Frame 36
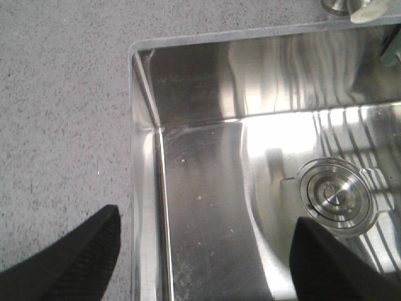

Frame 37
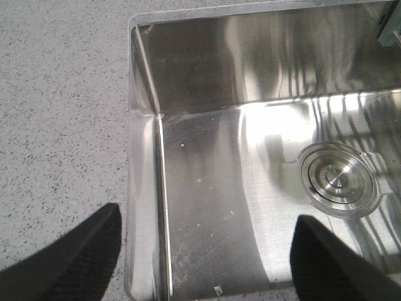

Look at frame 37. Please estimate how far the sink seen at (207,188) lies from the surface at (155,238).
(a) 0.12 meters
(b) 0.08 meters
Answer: (a)
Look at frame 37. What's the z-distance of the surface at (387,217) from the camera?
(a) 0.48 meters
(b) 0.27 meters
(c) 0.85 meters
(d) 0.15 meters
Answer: (a)
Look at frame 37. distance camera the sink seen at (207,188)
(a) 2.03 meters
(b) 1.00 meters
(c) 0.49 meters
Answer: (c)
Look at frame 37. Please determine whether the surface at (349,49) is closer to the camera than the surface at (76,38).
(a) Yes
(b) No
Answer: (b)
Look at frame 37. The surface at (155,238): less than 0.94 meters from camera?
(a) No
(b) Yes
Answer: (b)
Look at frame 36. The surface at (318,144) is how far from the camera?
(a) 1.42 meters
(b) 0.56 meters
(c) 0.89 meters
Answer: (b)
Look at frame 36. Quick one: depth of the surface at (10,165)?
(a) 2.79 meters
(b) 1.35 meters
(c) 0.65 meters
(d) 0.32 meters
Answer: (d)
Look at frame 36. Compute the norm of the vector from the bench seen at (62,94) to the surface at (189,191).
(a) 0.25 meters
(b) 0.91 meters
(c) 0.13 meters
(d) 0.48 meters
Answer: (a)
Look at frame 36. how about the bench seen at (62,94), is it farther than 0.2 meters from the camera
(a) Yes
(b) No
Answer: (a)
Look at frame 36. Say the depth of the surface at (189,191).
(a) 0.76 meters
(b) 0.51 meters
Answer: (b)
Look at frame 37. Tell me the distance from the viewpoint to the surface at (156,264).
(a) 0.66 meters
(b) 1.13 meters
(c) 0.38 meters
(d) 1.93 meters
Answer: (c)
